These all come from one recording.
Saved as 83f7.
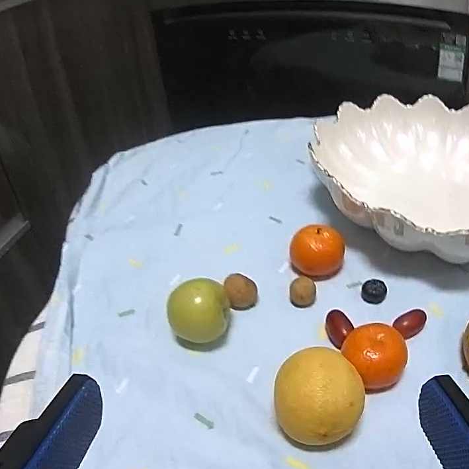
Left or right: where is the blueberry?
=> right
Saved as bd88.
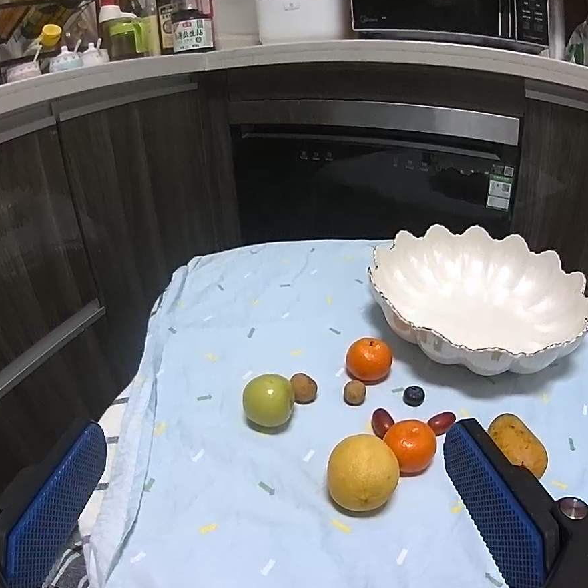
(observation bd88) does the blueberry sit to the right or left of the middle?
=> right
